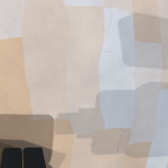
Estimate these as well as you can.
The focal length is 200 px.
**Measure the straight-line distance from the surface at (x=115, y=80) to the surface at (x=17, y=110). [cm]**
about 9.0cm

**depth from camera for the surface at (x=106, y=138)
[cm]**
about 19.1cm

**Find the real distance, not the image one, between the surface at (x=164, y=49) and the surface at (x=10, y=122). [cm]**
about 16.1cm

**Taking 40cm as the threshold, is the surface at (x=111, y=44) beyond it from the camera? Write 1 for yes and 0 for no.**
0

